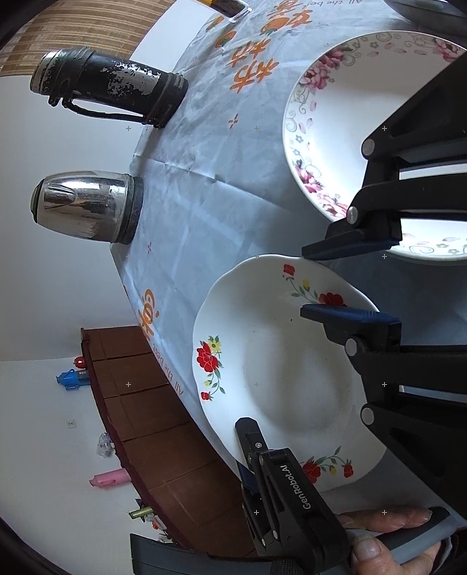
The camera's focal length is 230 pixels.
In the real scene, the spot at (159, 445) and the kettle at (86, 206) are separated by 67.1 inches, point to point.
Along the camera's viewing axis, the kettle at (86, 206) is 14.4 inches out.
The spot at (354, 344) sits 2.7 inches from the camera.
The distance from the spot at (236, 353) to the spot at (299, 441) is 3.6 inches.
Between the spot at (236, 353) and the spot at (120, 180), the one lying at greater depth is the spot at (120, 180).
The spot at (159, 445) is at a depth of 53.7 inches.
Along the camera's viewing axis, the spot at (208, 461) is 54.9 inches out.
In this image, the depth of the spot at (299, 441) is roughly 5.5 inches.
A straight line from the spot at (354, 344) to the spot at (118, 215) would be 18.7 inches long.
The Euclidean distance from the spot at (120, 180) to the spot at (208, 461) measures 73.1 inches.
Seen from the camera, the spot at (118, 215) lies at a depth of 16.3 inches.
